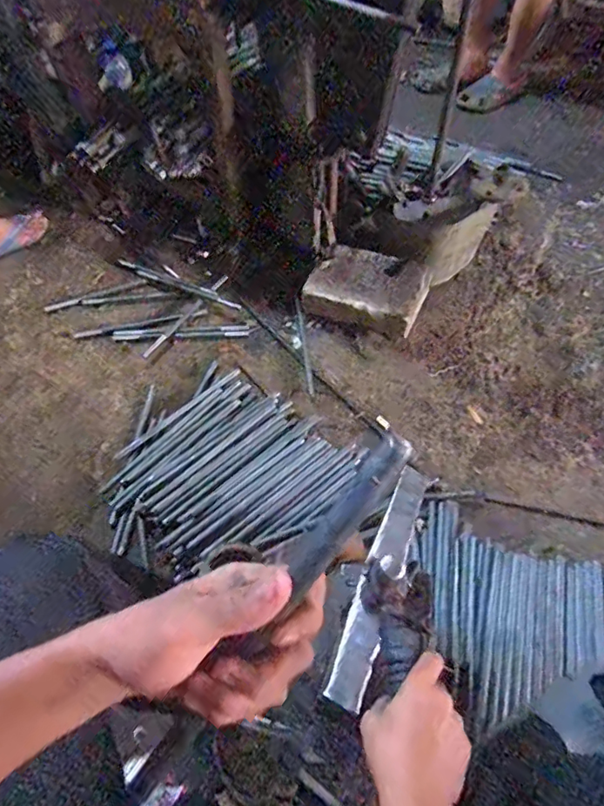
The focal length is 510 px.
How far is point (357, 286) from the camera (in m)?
1.251
